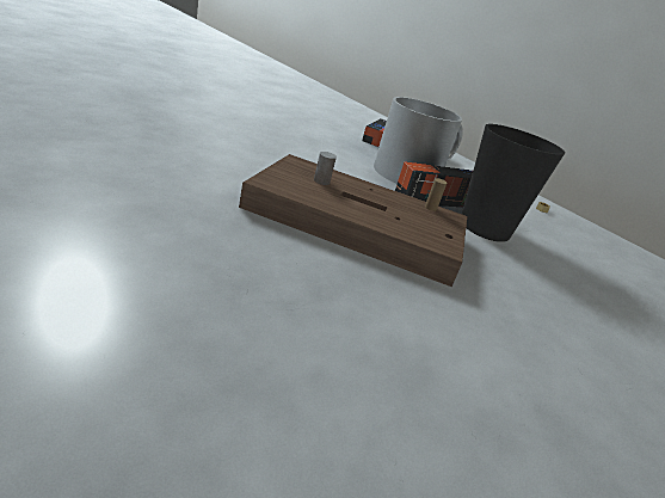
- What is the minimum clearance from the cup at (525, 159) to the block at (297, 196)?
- 2.5 cm
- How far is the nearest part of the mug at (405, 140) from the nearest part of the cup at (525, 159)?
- 5.5 cm
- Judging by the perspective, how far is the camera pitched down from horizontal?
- 31 deg
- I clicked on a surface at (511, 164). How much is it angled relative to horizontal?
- 83 deg
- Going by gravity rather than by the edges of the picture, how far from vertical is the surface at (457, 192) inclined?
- 0 deg
